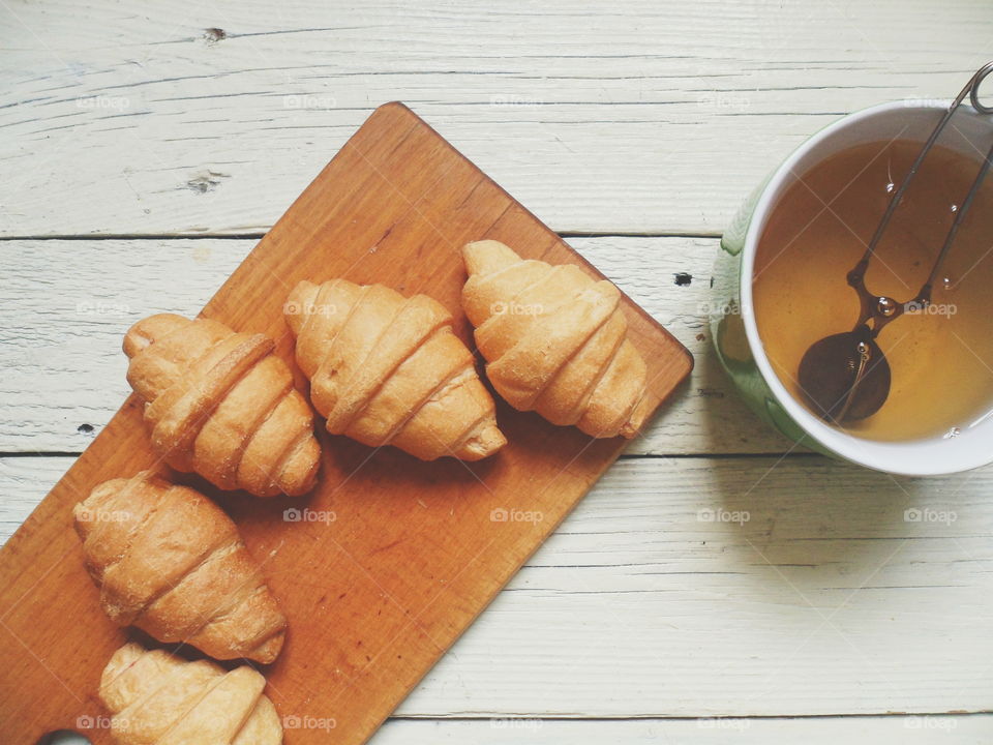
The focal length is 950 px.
**Determine whether the croissant @ column 390, row 370 is wider than 3 centimeters.**
yep

**What's the biggest dimension of the croissant @ column 390, row 370? Roughly is fine. Answer in a sentence.**
The span of the croissant @ column 390, row 370 along its longest direction is 9 centimeters.

